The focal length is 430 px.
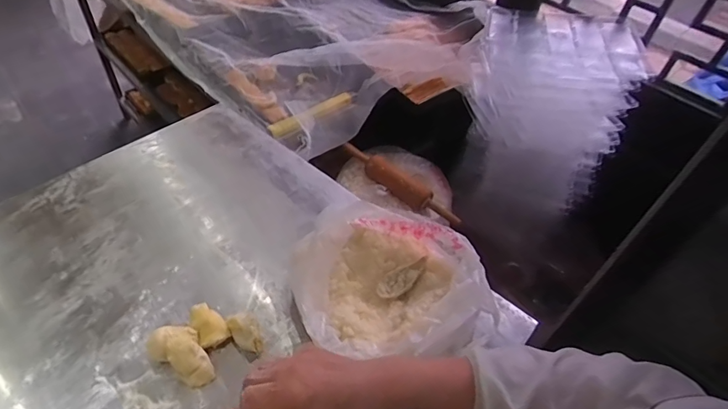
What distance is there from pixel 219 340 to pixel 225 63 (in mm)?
774

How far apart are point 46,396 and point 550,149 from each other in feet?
3.15

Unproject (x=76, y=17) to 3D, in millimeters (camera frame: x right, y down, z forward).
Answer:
(-1218, -791, 1792)

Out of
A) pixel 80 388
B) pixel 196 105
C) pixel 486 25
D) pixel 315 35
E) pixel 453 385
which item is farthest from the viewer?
pixel 196 105

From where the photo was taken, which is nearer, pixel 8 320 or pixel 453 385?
pixel 453 385

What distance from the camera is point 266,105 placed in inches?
39.81

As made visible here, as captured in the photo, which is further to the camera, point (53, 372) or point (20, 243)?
point (20, 243)

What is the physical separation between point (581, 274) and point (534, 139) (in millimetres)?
394

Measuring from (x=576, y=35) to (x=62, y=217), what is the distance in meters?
1.05

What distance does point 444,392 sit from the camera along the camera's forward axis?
400 mm

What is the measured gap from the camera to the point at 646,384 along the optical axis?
375 millimetres

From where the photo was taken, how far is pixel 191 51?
114.1 centimetres

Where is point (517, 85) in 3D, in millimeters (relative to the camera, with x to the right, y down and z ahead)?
(311, -241, 870)

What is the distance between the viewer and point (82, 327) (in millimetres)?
598

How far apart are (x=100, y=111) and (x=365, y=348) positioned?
87.37 inches

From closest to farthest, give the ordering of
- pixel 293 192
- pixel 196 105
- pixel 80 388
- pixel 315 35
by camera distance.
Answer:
1. pixel 80 388
2. pixel 293 192
3. pixel 315 35
4. pixel 196 105

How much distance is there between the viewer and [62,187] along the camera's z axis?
30.11 inches

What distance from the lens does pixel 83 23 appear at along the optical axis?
5.945ft

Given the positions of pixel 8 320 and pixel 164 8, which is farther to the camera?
pixel 164 8

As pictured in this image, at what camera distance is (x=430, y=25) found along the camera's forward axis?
127.7 centimetres

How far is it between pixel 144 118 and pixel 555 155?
5.994ft

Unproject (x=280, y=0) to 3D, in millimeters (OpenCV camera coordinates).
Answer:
(-253, -616, 1288)

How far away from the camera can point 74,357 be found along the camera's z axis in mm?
570
